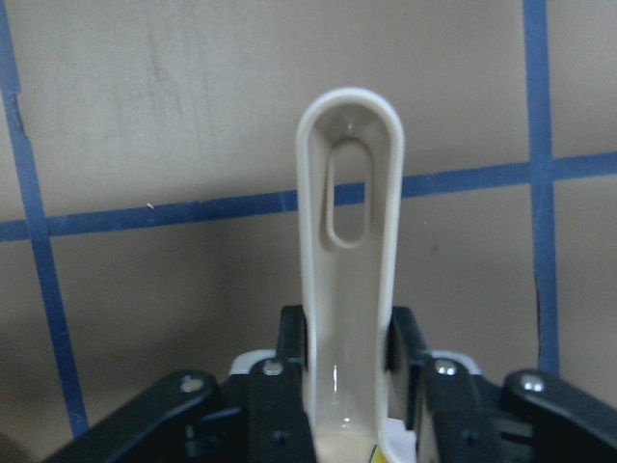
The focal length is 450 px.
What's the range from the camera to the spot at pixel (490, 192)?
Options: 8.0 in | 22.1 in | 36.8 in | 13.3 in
8.0 in
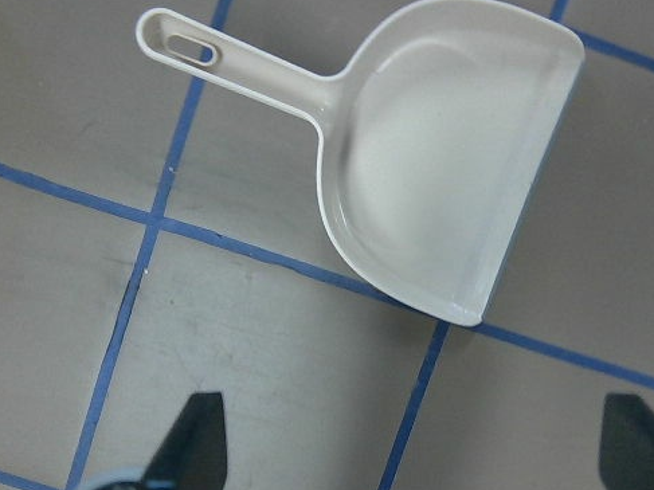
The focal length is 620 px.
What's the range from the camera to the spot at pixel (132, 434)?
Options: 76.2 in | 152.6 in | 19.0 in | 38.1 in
19.0 in
